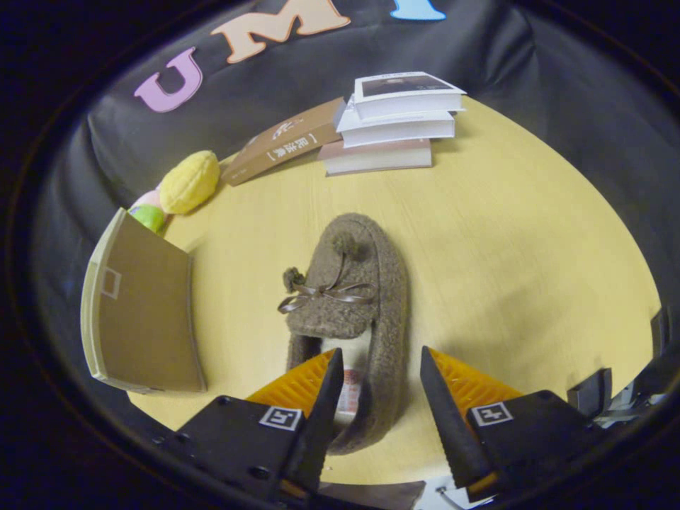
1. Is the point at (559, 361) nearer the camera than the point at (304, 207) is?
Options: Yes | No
Yes
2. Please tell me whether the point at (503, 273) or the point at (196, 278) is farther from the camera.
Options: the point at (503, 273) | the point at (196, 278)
the point at (196, 278)
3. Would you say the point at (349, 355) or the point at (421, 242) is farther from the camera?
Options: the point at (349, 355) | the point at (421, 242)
the point at (421, 242)
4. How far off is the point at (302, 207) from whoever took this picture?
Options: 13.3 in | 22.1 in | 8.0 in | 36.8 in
13.3 in
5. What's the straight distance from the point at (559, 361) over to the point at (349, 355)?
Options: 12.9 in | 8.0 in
8.0 in
